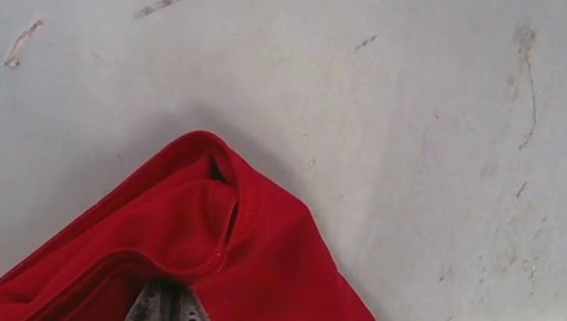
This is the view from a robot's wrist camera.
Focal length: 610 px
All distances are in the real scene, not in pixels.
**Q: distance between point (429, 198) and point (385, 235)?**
Approximately 1.9cm.

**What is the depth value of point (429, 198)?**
Approximately 20.2cm.

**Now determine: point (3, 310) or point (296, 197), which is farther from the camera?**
Point (296, 197).

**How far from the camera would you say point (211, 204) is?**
Approximately 14.1cm.

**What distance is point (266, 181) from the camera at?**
Approximately 15.8cm.

